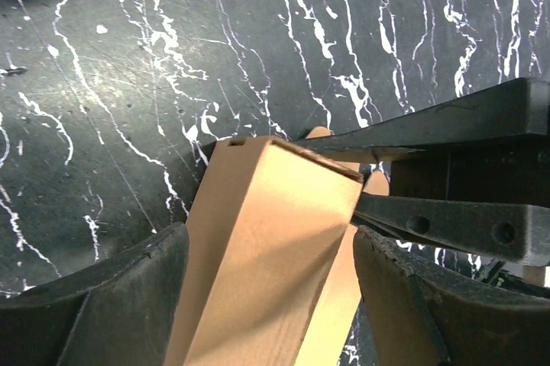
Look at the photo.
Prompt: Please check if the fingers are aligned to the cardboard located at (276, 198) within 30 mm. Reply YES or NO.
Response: YES

